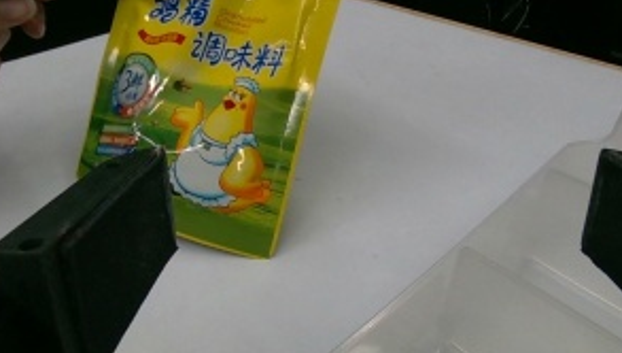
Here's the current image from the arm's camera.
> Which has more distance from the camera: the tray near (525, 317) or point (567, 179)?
My answer is point (567, 179).
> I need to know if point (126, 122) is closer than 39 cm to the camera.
Yes.
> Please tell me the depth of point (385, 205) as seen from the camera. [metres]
I'd estimate 0.300 m.
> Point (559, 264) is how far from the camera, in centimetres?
24.2 cm or so.
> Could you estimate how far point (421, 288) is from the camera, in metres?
Maybe 0.180 m.
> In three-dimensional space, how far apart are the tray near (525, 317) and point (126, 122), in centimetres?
Around 24.0 cm, point to point.
